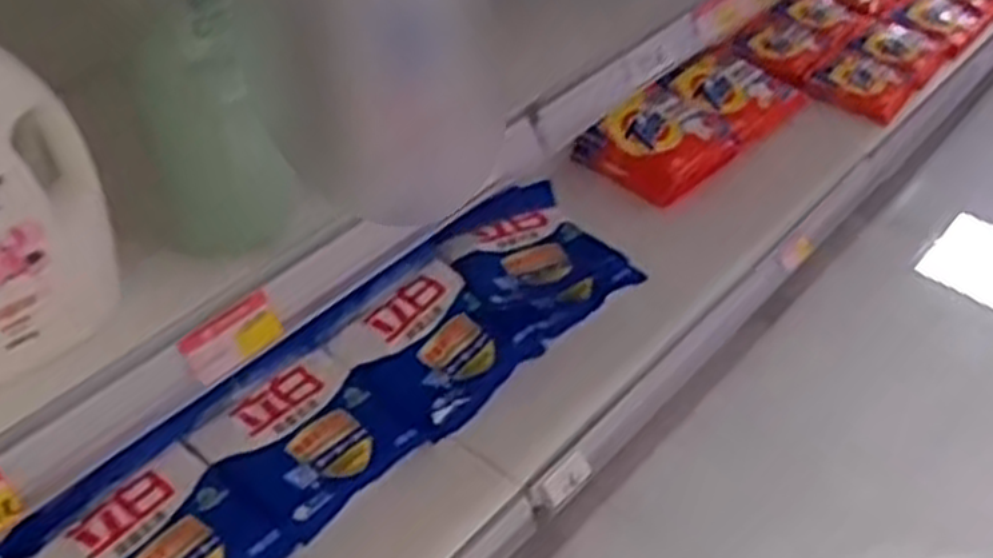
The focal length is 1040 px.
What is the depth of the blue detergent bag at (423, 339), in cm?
131.3
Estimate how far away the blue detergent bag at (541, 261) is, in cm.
142.6
